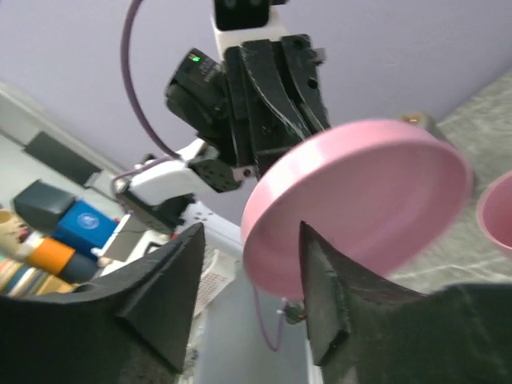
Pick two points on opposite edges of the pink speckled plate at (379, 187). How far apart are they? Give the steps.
True size: about 10.8 cm
Edge pixels: (241, 235), (470, 169)
Size in pixels = sqrt((470 - 241)^2 + (235 - 169)^2) = 238 px
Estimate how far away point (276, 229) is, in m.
0.166
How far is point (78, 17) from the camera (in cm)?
65.5
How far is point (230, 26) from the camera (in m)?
0.234
